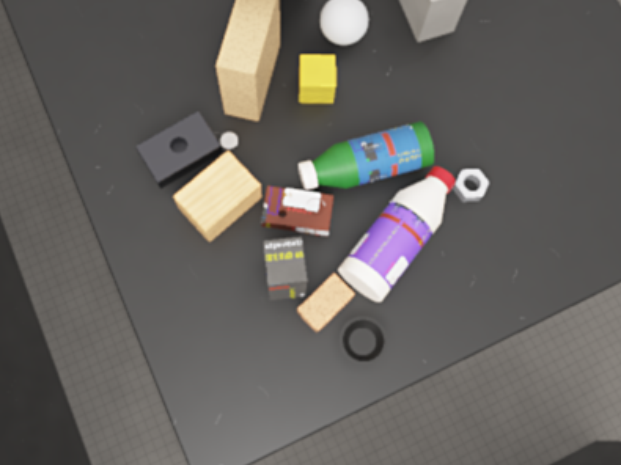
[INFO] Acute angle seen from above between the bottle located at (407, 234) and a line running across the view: 52°
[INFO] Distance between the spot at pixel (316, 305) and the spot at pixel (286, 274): 8 centimeters
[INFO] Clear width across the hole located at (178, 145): 2 centimeters
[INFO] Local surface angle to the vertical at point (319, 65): 90°
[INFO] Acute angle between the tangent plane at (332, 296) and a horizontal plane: 0°
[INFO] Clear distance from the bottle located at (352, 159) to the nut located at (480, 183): 3 centimeters
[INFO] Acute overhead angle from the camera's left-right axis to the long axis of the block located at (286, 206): 8°
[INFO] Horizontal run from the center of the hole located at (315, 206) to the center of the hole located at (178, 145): 17 centimeters
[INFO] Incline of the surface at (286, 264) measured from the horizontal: 0°
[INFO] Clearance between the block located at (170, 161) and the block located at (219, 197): 2 centimeters
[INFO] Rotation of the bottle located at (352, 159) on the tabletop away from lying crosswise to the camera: 16°
